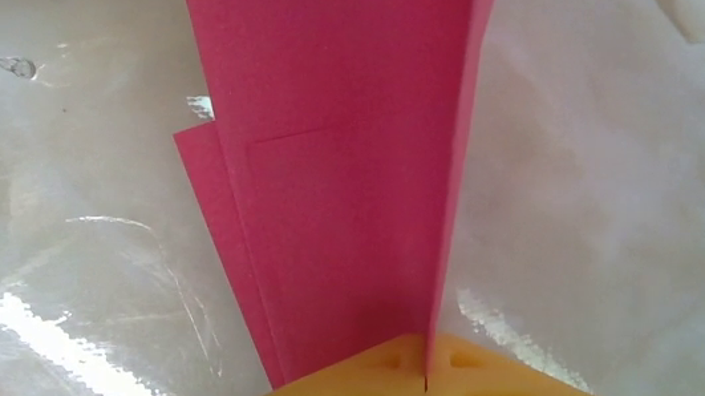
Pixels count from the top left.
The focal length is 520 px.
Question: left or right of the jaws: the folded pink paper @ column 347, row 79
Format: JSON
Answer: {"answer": "left"}

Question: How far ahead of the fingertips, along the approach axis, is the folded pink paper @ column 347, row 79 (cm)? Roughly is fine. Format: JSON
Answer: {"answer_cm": 3}

